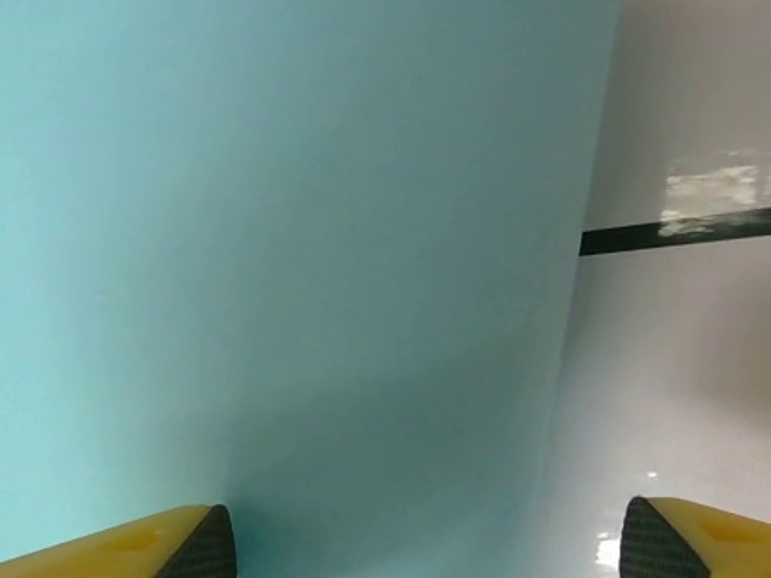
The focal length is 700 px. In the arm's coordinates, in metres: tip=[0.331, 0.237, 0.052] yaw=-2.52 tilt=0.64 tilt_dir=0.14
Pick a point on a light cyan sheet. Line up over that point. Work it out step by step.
Light cyan sheet: pixel (255, 120)
Going straight down, the gripper lands at: (428, 537)
Offset right in the image ~ -0.013 m
Offset up in the image ~ 0.055 m
Image right, in the arm's axes = (cos(yaw), sin(yaw)) = (cos(-2.52), sin(-2.52)) = (-0.813, -0.582)
Image up, in the arm's axes = (-sin(yaw), cos(yaw)) = (0.582, -0.813)
Move = offset right * image right + offset up * image up = -0.013 * (-0.813, -0.582) + 0.055 * (0.582, -0.813) = (0.043, -0.037) m
New position = tip + move = (0.331, 0.237) + (0.043, -0.037) = (0.374, 0.200) m
Length of the move = sqrt(0.043**2 + (-0.037)**2) = 0.057 m
Lined up already (within 0.02 m)? 0.057 >= 0.02, so no
